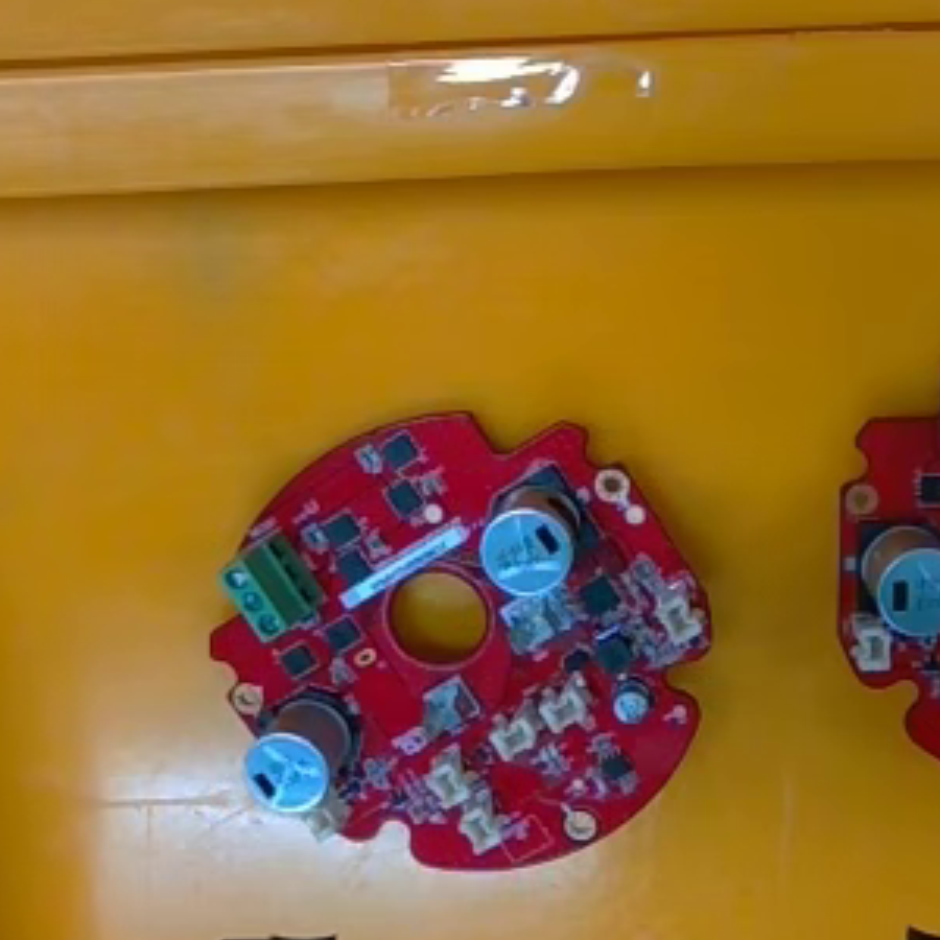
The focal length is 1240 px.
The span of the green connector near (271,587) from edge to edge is 1.4 cm.
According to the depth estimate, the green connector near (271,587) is 22.2 cm from the camera.
